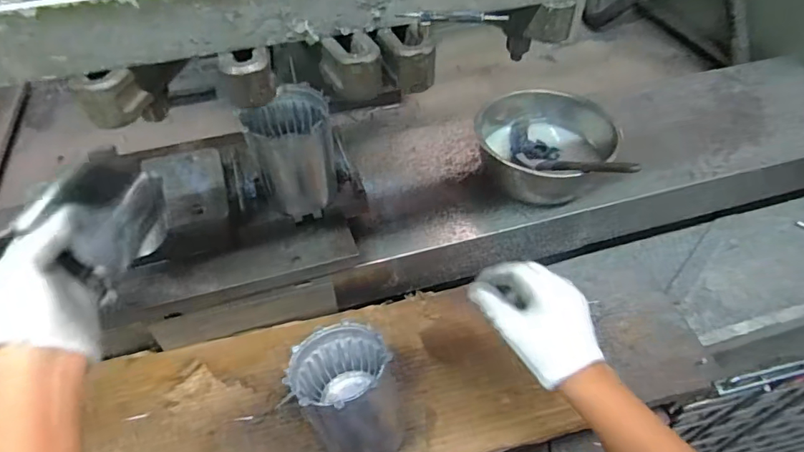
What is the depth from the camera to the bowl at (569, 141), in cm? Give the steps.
Edges: (476, 136), (621, 137)
Actual size across the line of sight ≈ 20.2 cm
Size in pixels = √((621 − 476)² + (137 − 136)²) = 145 px
Focal length ≈ 490 px
Distance = focal length × actual size ÷ size in pixels = 490 × 20.2 ÷ 145 = 68.3 cm
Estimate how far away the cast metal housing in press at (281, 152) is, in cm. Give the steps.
Edges: (279, 85), (316, 217)
Actual size across the line of sight ≈ 15.5 cm
Size in pixels = √((316 − 279)² + (217 − 85)²) = 137 px
Distance = focal length × actual size ÷ size in pixels = 490 × 15.5 ÷ 137 = 55.4 cm
